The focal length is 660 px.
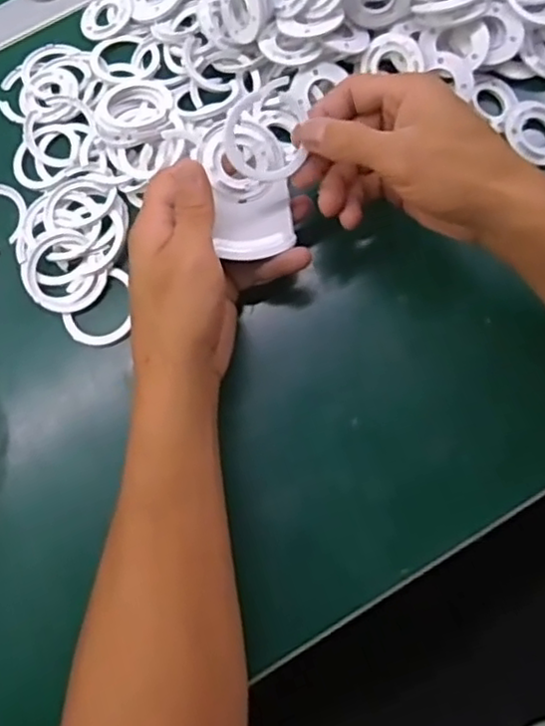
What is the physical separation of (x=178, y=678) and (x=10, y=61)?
40.5cm

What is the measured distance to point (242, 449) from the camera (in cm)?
41.5

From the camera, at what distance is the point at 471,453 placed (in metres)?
0.401

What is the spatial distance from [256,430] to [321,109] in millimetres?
193

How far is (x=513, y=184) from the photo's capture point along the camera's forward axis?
1.056ft

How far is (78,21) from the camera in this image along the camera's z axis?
450 millimetres

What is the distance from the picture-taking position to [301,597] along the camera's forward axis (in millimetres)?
399

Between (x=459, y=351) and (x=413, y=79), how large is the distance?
16.6 centimetres

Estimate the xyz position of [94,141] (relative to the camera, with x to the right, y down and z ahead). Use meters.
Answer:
(-0.124, -0.155, 0.427)

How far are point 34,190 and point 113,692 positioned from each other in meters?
0.290

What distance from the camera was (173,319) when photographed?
0.341 meters

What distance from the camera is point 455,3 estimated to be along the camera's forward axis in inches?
15.25

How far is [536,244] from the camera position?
0.333m

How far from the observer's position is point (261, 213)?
0.384 m

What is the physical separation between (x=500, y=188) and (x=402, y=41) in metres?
0.146

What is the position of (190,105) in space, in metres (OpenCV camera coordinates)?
(-0.058, -0.185, 0.436)

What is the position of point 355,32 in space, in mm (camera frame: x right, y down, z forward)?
(57, -228, 414)

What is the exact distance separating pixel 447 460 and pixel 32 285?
10.66 inches
